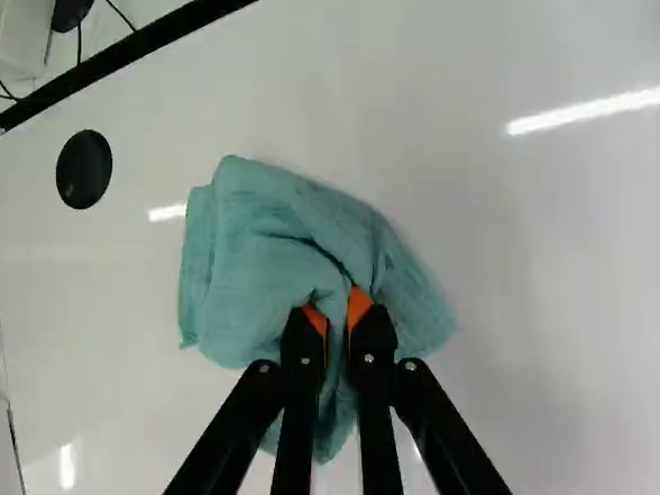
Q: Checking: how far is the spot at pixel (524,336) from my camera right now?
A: It's 18.1 centimetres away.
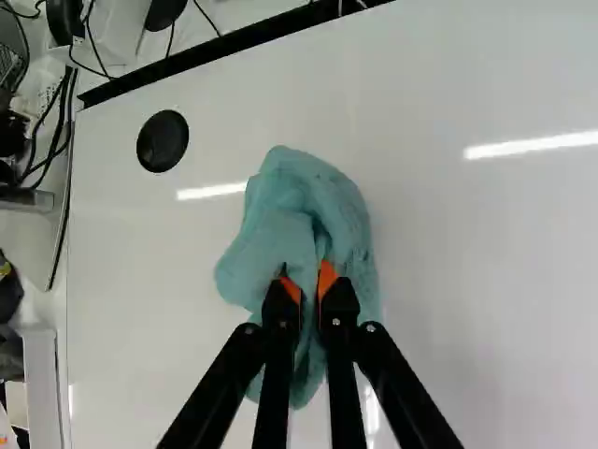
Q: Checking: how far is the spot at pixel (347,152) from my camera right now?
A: It's 24.1 centimetres away.
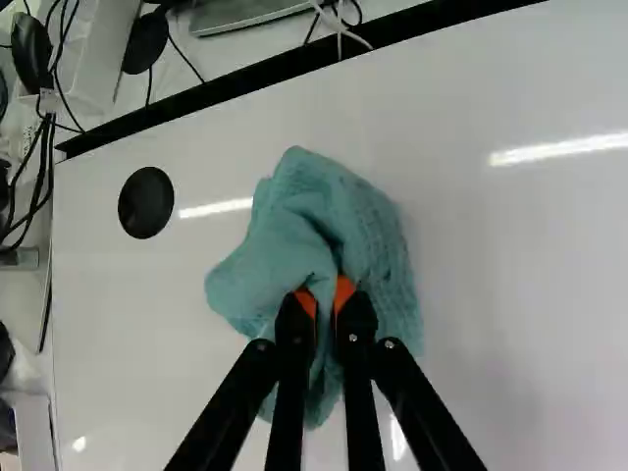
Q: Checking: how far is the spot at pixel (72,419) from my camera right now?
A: It's 29.5 centimetres away.
